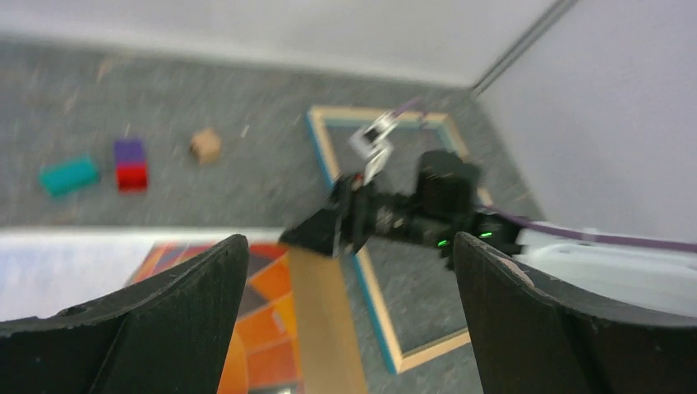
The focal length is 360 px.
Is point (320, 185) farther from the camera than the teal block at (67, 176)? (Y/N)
Y
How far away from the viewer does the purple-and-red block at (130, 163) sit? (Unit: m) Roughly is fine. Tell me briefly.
0.42m, roughly.
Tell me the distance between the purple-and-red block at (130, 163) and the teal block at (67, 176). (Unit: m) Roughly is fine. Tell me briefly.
About 0.06m.
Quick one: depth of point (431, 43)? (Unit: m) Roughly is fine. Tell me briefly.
Looks like 0.77m.
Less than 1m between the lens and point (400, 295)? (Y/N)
Y
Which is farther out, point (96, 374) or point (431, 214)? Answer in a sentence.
Point (431, 214) is the more distant one.
